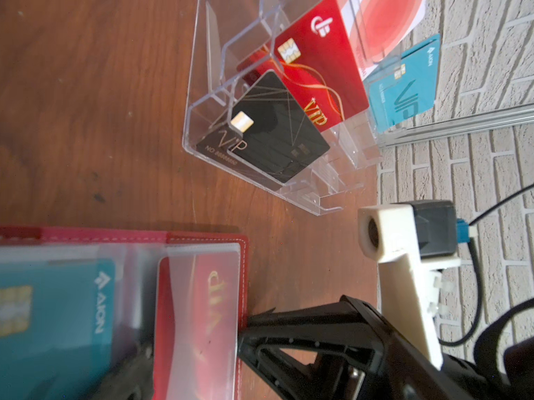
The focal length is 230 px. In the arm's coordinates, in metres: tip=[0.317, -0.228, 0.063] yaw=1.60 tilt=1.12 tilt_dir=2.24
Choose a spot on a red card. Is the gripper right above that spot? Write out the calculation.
Red card: at (320, 78)
Spot straight below the gripper: (198, 332)
Offset right in the image ≈ 0.038 m
Offset up in the image ≈ 0.128 m
Image right, in the arm's axes = (cos(yaw), sin(yaw)) = (cos(1.60), sin(1.60)) = (-0.029, 1.000)
Image up, in the arm's axes = (-sin(yaw), cos(yaw)) = (-1.000, -0.029)
Move = offset right * image right + offset up * image up = 0.038 * (-0.029, 1.000) + 0.128 * (-1.000, -0.029) = (-0.129, 0.034) m
New position = tip + move = (0.317, -0.228) + (-0.129, 0.034) = (0.188, -0.194) m
Distance to move = sqrt((-0.129)^2 + 0.034^2) = 0.133 m
Lined up (within 0.02 m)? 0.133 >= 0.02, so no
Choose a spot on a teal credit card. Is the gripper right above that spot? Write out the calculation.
Teal credit card: at (29, 312)
Spot straight below the gripper: (198, 332)
Offset right in the image ≈ -0.060 m
Offset up in the image ≈ 0.022 m
Image right, in the arm's axes = (cos(yaw), sin(yaw)) = (cos(1.60), sin(1.60)) = (-0.029, 1.000)
Image up, in the arm's axes = (-sin(yaw), cos(yaw)) = (-1.000, -0.029)
Move = offset right * image right + offset up * image up = -0.060 * (-0.029, 1.000) + 0.022 * (-1.000, -0.029) = (-0.020, -0.061) m
New position = tip + move = (0.317, -0.228) + (-0.020, -0.061) = (0.297, -0.289) m
Distance to move = sqrt((-0.020)^2 + (-0.061)^2) = 0.064 m
Lined up (within 0.02 m)? 0.064 >= 0.02, so no
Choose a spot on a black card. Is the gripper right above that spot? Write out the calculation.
Black card: at (281, 143)
Spot straight below the gripper: (198, 332)
Offset right in the image ≈ 0.039 m
Offset up in the image ≈ 0.098 m
Image right, in the arm's axes = (cos(yaw), sin(yaw)) = (cos(1.60), sin(1.60)) = (-0.029, 1.000)
Image up, in the arm's axes = (-sin(yaw), cos(yaw)) = (-1.000, -0.029)
Move = offset right * image right + offset up * image up = 0.039 * (-0.029, 1.000) + 0.098 * (-1.000, -0.029) = (-0.099, 0.036) m
New position = tip + move = (0.317, -0.228) + (-0.099, 0.036) = (0.218, -0.192) m
Distance to move = sqrt((-0.099)^2 + 0.036^2) = 0.105 m
Lined up (within 0.02 m)? 0.105 >= 0.02, so no
